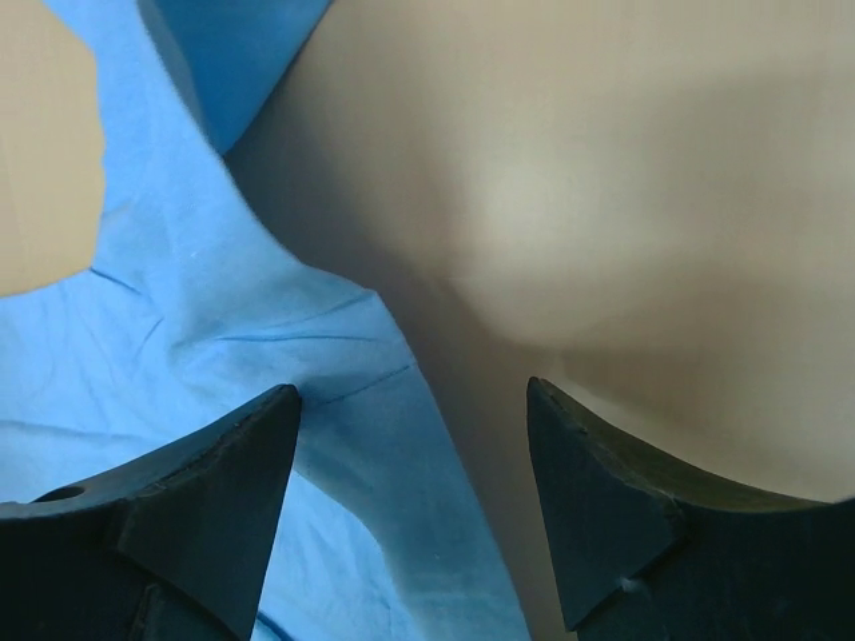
Right or left: which way to slide the gripper toward the blue cloth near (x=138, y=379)?
Left.
How far in the gripper's pointing direction does the blue cloth lie beyond the fingertips? I need it in centimetres.
About 7.7 cm.
